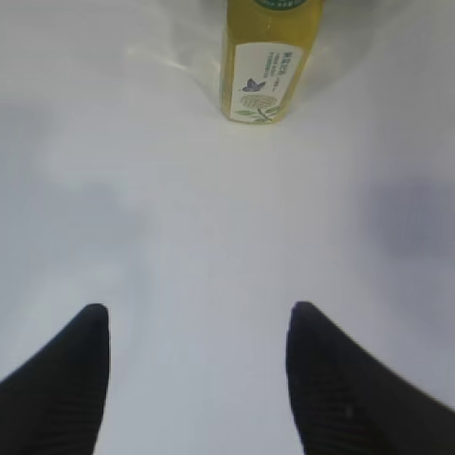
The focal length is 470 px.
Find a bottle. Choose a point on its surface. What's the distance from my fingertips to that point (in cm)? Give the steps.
Where the fingertips would meet: pixel (197, 336), depth ~ 12.0 cm
Bottle: pixel (269, 33), depth ~ 29.1 cm
Ahead = object depth - fingertip depth = 29.1 - 12.0 = 17.1 cm
Right of the fingertips ~ 4.8 cm
Down from the fingertips ~ -14.3 cm
Distance = sqrt(ahead**2 + right**2 + down**2) = sqrt(17.1**2 + 4.8**2 + (-14.3)**2) = 22.8 cm
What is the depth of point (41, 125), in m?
0.424
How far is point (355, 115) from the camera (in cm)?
41.6
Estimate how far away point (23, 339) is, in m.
0.383
